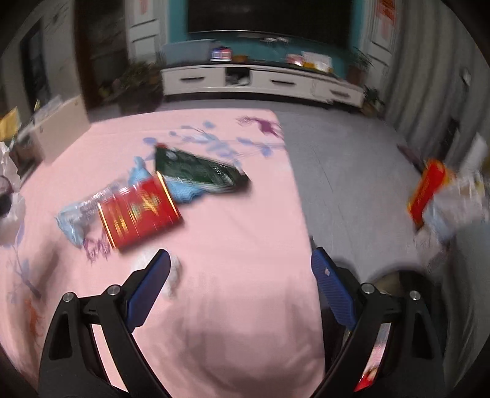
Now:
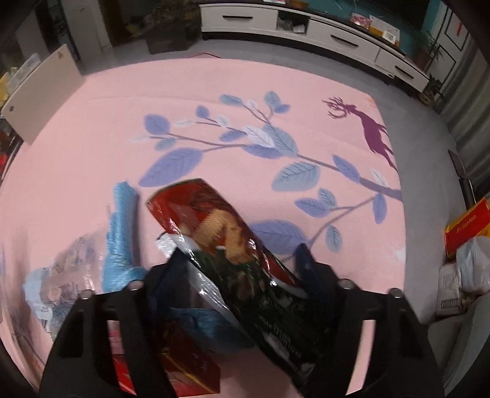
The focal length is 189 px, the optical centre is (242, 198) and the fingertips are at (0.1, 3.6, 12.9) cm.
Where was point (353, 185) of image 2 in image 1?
[249, 147]
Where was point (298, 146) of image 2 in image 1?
[219, 138]
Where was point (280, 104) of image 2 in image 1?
[211, 124]
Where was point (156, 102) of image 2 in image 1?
[146, 132]
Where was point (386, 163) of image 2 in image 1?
[273, 137]
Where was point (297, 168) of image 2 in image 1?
[217, 145]
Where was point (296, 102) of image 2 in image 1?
[220, 122]
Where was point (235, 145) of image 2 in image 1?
[188, 142]
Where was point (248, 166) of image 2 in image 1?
[194, 147]
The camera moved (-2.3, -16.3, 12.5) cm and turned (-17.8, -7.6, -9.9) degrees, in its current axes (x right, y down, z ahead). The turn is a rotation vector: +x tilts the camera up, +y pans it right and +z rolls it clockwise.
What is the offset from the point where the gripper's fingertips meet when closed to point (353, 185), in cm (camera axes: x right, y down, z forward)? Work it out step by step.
Same point in image 1: (249, 147)
Lens distortion: noticeable, but triangulation still works here
With the camera's turn undone = (249, 147) rotated by (17.8, 7.6, 9.9) degrees = (293, 79)
Shift in y = 79 - 185 = -106 px
Pixels from centre = 79 - 198 = -119 px
Depth = (focal length * move down - pixels from centre * move ahead) / shift = (189 * (-16.3) - (-119) * 12.5) / (-106) = (-3080.7 - (-1487.5)) / (-106) = -1593.2 / (-106) = 15.0 cm
Right of the camera ~ 10.0 cm
Down from the camera ~ -1.2 cm
From the fingertips = (right, down, depth) - fingertips = (10.0, -1.2, 15.0) - (0.1, 3.6, 12.9) = (9.9, -4.8, 2.1) cm
If I closed now, would that point be between the fingertips? no
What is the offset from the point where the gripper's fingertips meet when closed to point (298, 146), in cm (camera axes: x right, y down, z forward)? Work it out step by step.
Same point in image 1: (219, 138)
Lens distortion: small
With the camera's turn undone = (219, 138) rotated by (17.8, 7.6, 9.9) degrees = (261, 63)
Shift in y = 63 - 146 = -83 px
Pixels from centre = 63 - 198 = -135 px
Depth = (focal length * move down - pixels from centre * move ahead) / shift = (189 * (-16.3) - (-135) * 12.5) / (-83) = (-3080.7 - (-1687.5)) / (-83) = -1393.2 / (-83) = 16.8 cm
Right of the camera ~ 5.2 cm
Down from the camera ~ -4.9 cm
From the fingertips = (right, down, depth) - fingertips = (5.2, -4.9, 16.8) - (0.1, 3.6, 12.9) = (5.1, -8.5, 3.9) cm
If I closed now, would that point be between the fingertips? no
